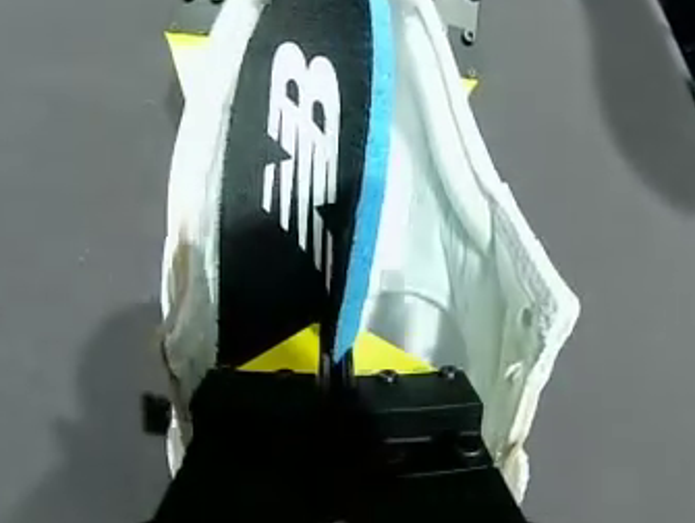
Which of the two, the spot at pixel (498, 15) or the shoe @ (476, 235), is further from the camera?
spot at pixel (498, 15)
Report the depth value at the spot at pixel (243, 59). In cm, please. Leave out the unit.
10.8
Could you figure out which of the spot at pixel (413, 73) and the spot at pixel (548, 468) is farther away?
spot at pixel (548, 468)
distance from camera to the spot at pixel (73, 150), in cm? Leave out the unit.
17.3
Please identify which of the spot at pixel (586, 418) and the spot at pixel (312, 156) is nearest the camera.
spot at pixel (312, 156)
